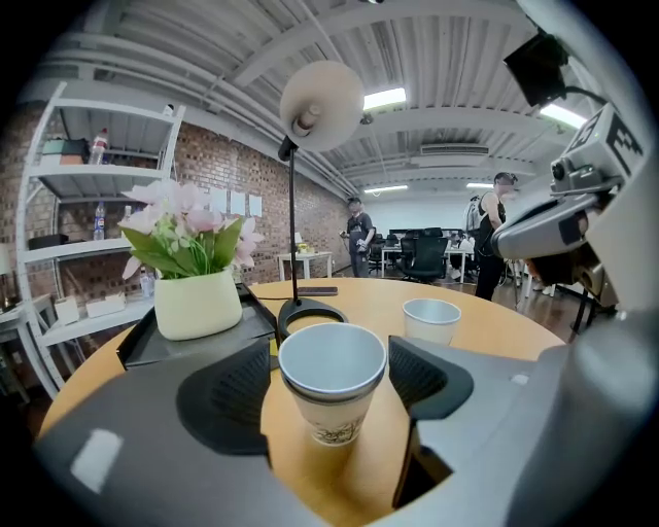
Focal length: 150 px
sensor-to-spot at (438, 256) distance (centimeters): 205
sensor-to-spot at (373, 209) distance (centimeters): 485
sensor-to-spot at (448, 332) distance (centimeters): 14
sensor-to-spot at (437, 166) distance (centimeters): 266
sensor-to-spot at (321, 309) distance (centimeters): 36
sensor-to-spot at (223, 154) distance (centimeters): 143
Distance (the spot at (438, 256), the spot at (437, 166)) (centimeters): 227
